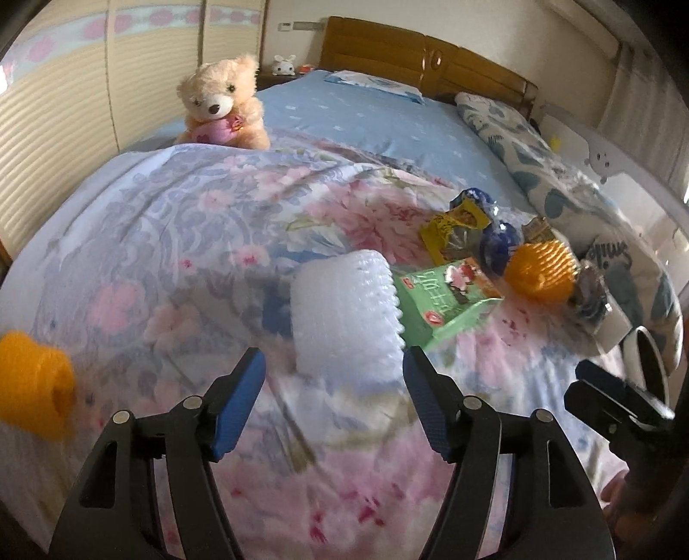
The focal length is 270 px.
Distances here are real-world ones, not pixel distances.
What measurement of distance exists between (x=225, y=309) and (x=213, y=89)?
35.4 cm

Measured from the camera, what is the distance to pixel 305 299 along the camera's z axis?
0.448 ft

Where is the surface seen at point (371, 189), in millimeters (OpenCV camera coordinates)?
(48, -114, 308)

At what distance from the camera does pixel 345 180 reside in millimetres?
313

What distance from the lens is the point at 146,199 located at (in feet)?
0.81

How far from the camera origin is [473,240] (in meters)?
0.22

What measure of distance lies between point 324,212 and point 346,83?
1.61m

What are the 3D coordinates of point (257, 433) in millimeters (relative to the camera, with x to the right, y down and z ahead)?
(-41, 83, 126)

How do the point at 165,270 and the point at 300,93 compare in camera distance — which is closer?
the point at 165,270

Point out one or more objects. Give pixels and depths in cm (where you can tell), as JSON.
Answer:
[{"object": "white foam net sleeve", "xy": [344, 310]}, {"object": "orange foam net", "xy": [540, 271]}, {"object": "green carton", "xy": [443, 297], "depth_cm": 17.5}, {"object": "rolled patterned duvet", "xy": [581, 206]}, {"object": "teddy bear", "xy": [219, 103], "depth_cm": 31.3}, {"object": "floral quilt", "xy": [181, 241], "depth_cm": 21.2}]

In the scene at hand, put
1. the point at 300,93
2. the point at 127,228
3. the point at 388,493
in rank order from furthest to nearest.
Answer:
the point at 300,93 > the point at 127,228 > the point at 388,493

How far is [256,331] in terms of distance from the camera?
169mm

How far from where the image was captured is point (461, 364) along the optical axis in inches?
6.71

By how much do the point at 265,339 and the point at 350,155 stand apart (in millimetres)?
462

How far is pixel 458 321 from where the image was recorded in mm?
167

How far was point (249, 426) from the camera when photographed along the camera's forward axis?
12.8 cm

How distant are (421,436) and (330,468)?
5.7 cm

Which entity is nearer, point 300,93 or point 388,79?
point 300,93
